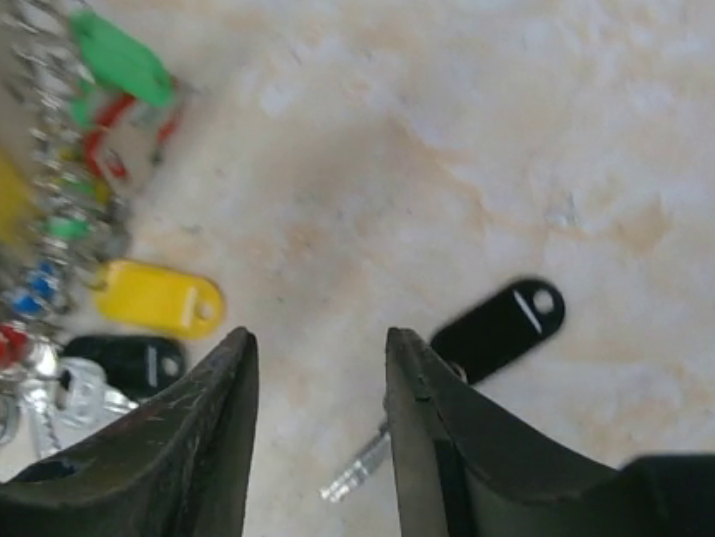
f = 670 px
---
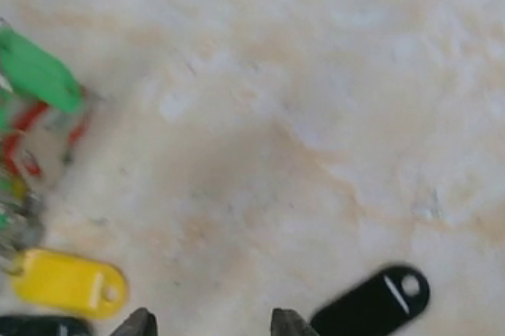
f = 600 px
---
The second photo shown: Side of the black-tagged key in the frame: right.
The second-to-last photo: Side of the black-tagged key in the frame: right.
